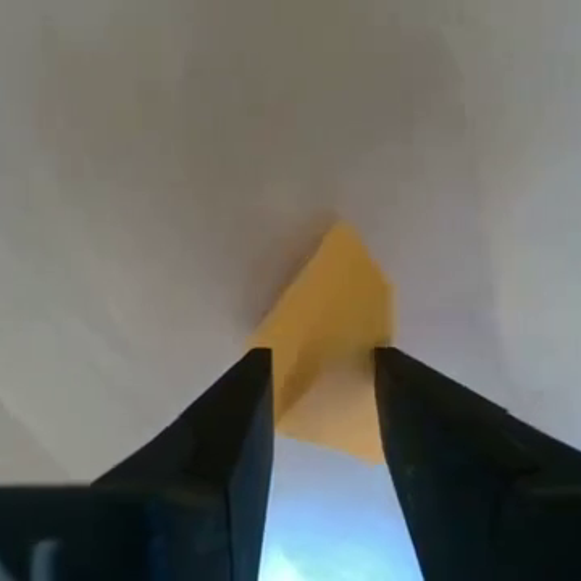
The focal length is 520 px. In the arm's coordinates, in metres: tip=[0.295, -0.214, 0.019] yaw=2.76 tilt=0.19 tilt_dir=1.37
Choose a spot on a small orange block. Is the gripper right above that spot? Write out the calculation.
Small orange block: pixel (331, 331)
Spot straight below the gripper: (308, 317)
Error right in the image ≈ 0.006 m
Error up in the image ≈ -0.004 m
Image right, in the arm's axes = (cos(yaw), sin(yaw)) = (cos(2.76), sin(2.76)) = (-0.928, 0.372)
Image up, in the arm's axes = (-sin(yaw), cos(yaw)) = (-0.372, -0.928)
Move = error right · image right + error up · image up = 0.006 · (-0.928, 0.372) + (-0.004) · (-0.372, -0.928) = (-0.004, 0.006) m
Goal = tip + move = (0.295, -0.214) + (-0.004, 0.006) = (0.291, -0.208) m
Length of the move = √((-0.004)² + 0.006²) = 0.007 m
Lined up (within 0.02 m)? 0.007 < 0.02, so yes
